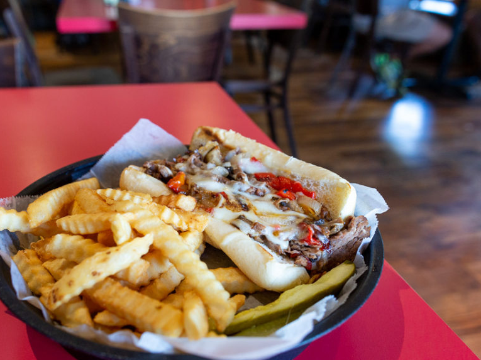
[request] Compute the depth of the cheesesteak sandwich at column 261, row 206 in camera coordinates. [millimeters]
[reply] 342 mm
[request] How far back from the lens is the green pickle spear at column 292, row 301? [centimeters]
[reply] 26.9 cm
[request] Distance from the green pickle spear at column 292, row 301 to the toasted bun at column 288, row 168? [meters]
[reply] 0.137 m
